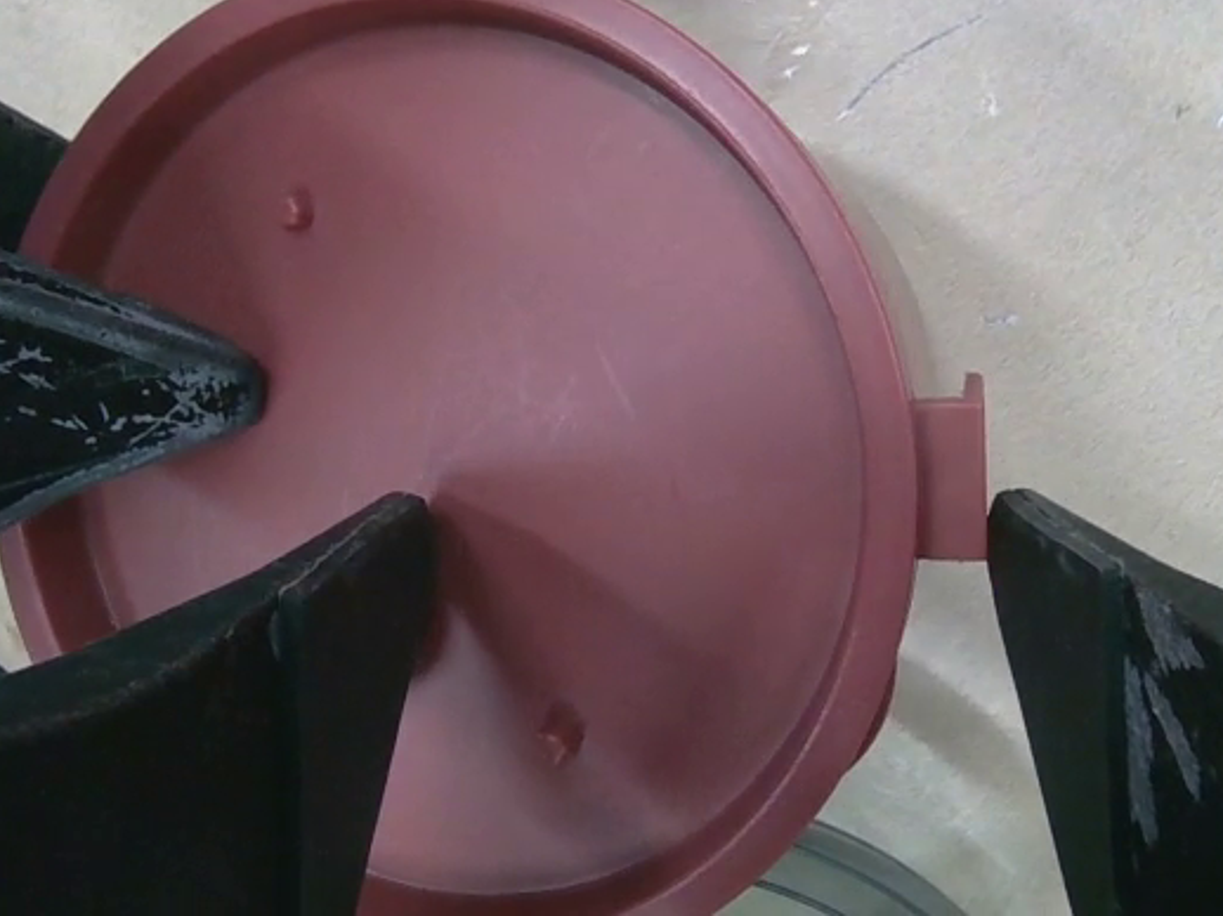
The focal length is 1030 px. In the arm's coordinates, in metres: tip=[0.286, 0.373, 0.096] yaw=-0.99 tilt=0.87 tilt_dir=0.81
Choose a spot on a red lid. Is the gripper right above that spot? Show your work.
Red lid: pixel (430, 173)
Spot straight below the gripper: (711, 544)
Error right in the image ≈ -0.039 m
Error up in the image ≈ 0.053 m
Image right, in the arm's axes = (cos(yaw), sin(yaw)) = (cos(-0.99), sin(-0.99)) = (0.549, -0.836)
Image up, in the arm's axes = (-sin(yaw), cos(yaw)) = (0.836, 0.549)
Move = error right × image right + error up × image up = -0.039 × (0.549, -0.836) + 0.053 × (0.836, 0.549) = (0.023, 0.062) m
Goal = tip + move = (0.286, 0.373) + (0.023, 0.062) = (0.309, 0.435) m
Length of the move = √(0.023² + 0.062²) = 0.066 m
Lined up (within 0.02 m)? 0.066 ≥ 0.02, so no
